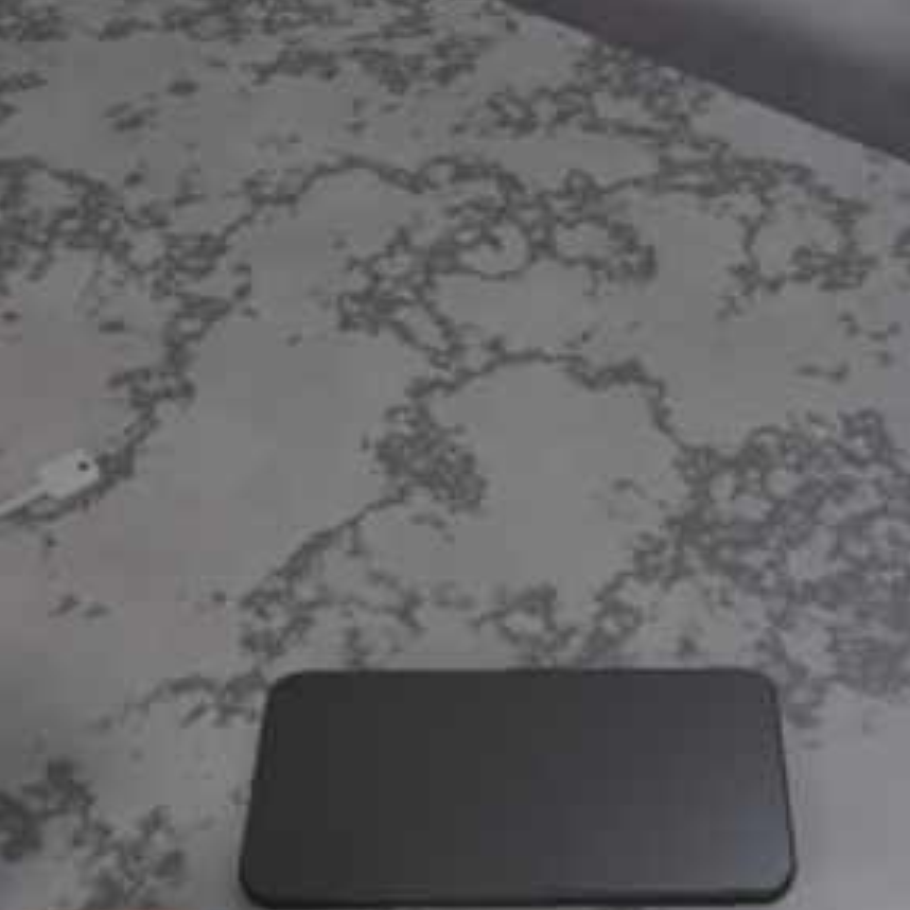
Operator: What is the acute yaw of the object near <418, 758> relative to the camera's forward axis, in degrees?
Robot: ~83°
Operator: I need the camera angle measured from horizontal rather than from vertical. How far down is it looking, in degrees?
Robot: ~48°
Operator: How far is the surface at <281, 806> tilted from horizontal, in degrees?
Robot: ~0°
